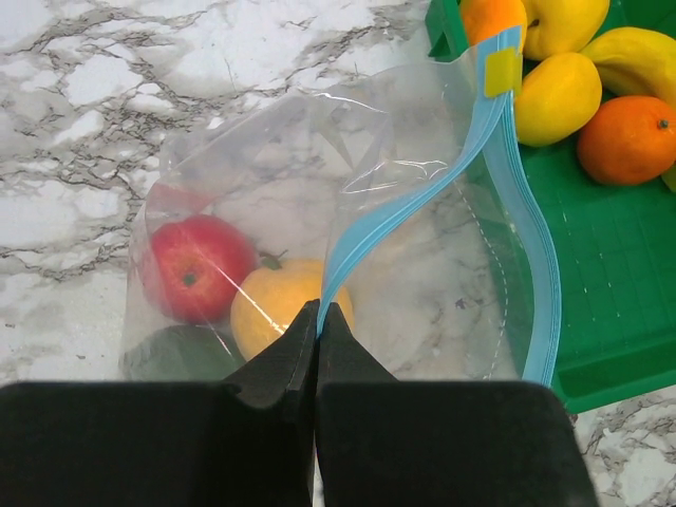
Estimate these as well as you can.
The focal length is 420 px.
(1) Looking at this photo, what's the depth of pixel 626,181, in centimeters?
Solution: 34.6 cm.
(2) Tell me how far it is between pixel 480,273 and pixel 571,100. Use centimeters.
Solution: Roughly 15.5 cm.
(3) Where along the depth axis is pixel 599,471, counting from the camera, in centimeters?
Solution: About 34.6 cm from the camera.
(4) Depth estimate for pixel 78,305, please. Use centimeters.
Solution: About 30.4 cm from the camera.
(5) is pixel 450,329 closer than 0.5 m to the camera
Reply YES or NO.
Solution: YES
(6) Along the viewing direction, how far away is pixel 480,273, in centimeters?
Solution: The camera is 35.7 cm from pixel 480,273.
